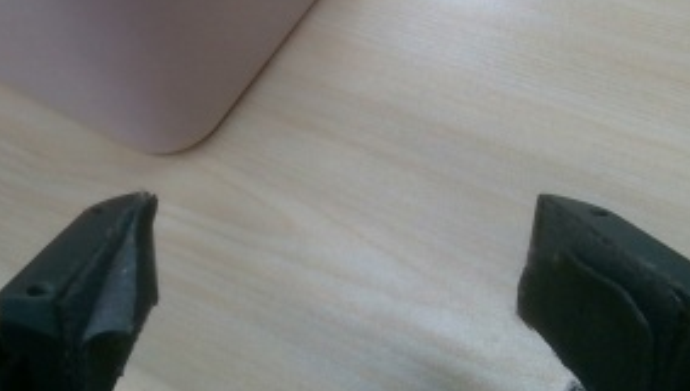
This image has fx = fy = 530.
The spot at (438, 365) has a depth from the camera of 5 in.
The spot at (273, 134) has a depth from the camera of 7 in.
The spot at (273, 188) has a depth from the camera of 6 in.
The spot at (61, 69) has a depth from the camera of 5 in.
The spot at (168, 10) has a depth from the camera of 5 in.
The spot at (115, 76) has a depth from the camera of 5 in.
